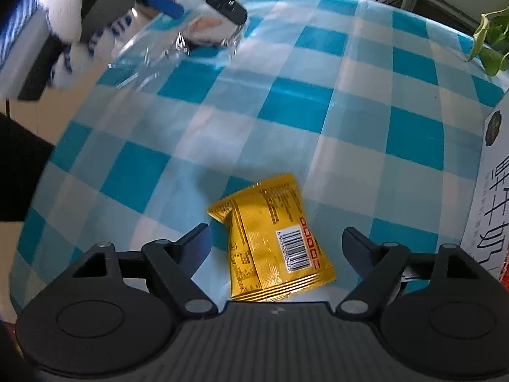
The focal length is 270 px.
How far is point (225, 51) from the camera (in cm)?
28.2
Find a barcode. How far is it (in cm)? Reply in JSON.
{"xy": [296, 258], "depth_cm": 16.2}
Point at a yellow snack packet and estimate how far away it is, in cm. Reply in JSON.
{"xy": [276, 258], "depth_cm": 16.1}
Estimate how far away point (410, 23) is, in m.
0.328
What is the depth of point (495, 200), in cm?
14.1
